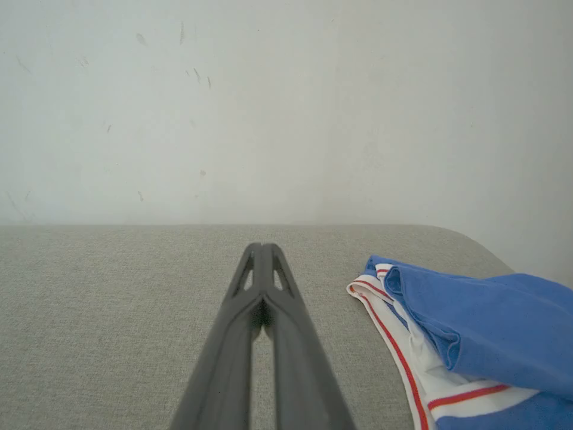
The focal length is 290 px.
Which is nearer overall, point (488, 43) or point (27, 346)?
point (27, 346)

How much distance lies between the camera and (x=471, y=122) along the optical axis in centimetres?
52.3

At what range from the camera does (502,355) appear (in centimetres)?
19.5

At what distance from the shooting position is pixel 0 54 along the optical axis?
43.7 cm

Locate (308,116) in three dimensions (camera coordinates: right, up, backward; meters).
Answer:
(0.036, 0.163, -0.504)

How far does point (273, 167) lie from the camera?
537mm

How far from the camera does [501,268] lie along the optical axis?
0.390 meters

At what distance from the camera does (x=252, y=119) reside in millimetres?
501

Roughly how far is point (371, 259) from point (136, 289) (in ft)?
0.824

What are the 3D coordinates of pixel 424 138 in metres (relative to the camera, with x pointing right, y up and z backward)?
(0.235, 0.130, -0.530)

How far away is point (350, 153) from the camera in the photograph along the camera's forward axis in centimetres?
53.4

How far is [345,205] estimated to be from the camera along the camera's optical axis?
57.5 cm

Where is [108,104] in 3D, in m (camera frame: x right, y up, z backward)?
(-0.295, 0.183, -0.478)

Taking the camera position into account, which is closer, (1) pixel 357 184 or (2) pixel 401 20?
(2) pixel 401 20

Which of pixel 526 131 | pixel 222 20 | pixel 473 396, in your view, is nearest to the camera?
pixel 473 396

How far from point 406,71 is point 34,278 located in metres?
0.573

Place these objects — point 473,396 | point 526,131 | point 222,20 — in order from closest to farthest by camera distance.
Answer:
point 473,396, point 222,20, point 526,131

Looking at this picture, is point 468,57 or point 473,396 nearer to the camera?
point 473,396

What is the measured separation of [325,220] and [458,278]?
304 mm

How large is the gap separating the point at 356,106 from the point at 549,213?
1.496ft

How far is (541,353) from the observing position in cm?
21.0

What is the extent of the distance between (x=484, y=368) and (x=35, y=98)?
2.239ft

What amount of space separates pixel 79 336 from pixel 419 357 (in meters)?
0.274
